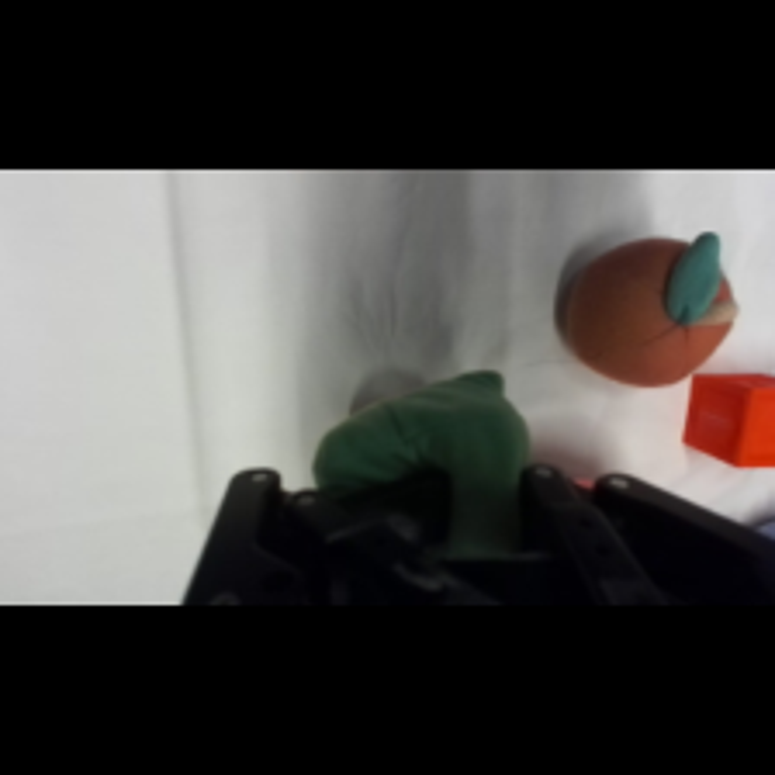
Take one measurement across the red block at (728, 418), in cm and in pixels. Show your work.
True size: about 6.1 cm
Edges: (728, 375), (728, 461)
Size in the image = 461 - 375 = 86 px
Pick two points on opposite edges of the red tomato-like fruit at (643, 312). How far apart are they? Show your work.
True size: about 9.1 cm
Edges: (591, 264), (700, 365)
Size in the image = sqrt((700 - 591)^2 + (365 - 264)^2) = 149 px
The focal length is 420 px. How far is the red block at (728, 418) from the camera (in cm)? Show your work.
Distance = focal length * true size / size in the image = 420 * 6.1 / 86 = 29.8 cm
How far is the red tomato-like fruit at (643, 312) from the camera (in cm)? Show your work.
Distance = focal length * true size / size in the image = 420 * 9.1 / 149 = 25.7 cm
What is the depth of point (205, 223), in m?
0.288
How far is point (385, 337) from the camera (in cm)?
30.9
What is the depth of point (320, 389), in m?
0.316
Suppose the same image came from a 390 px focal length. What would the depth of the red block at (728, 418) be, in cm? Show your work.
Distance = focal length * true size / size in the image = 390 * 6.1 / 86 = 27.7 cm
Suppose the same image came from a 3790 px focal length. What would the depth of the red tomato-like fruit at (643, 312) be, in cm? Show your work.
Distance = focal length * true size / size in the image = 3790 * 9.1 / 149 = 231.5 cm
